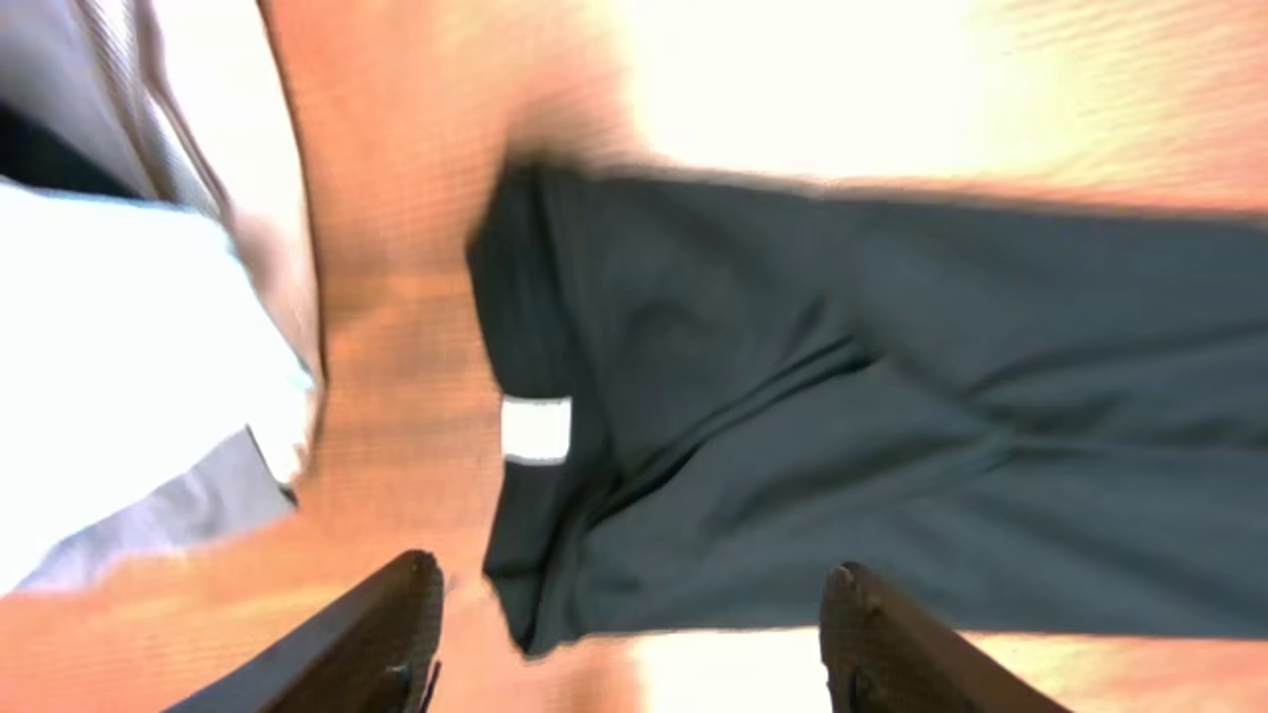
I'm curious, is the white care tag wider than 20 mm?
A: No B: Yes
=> B
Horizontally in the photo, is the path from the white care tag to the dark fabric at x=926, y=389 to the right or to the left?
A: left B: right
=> B
